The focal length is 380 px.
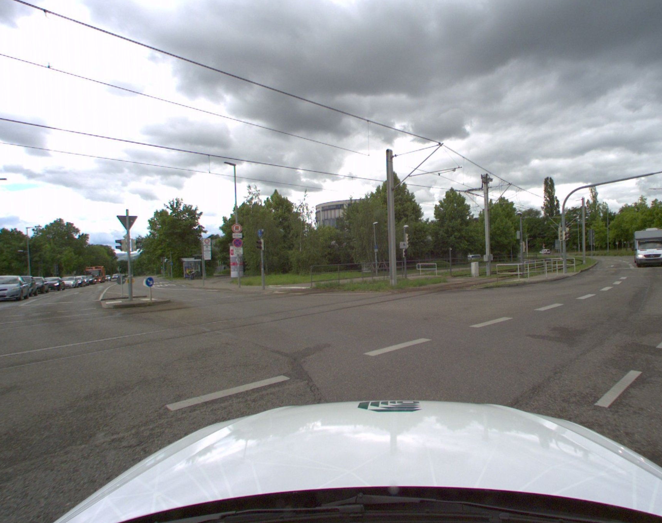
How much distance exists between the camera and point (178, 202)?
56735 millimetres

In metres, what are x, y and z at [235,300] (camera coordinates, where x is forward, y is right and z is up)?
(17.76, -4.14, -1.74)

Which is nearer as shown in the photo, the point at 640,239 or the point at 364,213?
the point at 640,239

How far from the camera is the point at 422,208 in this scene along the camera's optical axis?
49.7 meters

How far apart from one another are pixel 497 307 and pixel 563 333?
12.0 feet

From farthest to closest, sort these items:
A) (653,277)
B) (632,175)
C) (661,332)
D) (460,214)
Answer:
(460,214) → (632,175) → (653,277) → (661,332)

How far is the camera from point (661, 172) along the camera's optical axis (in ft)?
66.1

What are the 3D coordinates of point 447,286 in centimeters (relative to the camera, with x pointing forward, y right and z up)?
(1938, 631, -132)

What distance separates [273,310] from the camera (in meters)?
13.0

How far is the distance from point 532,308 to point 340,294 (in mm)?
9455

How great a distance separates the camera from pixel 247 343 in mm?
7800

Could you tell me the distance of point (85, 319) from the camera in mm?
13545

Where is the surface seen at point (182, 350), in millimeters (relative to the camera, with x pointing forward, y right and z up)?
(7482, -2685, -1644)

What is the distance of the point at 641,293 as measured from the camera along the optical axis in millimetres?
11386

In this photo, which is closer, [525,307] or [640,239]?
[525,307]

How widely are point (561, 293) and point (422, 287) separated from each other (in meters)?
7.30

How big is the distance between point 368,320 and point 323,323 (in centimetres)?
114

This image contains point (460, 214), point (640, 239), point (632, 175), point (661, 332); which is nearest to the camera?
point (661, 332)

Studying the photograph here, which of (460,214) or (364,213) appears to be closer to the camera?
(364,213)

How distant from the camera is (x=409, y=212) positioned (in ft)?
134

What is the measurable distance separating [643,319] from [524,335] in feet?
10.3

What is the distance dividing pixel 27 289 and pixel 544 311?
31026 millimetres

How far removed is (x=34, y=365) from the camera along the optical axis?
719cm
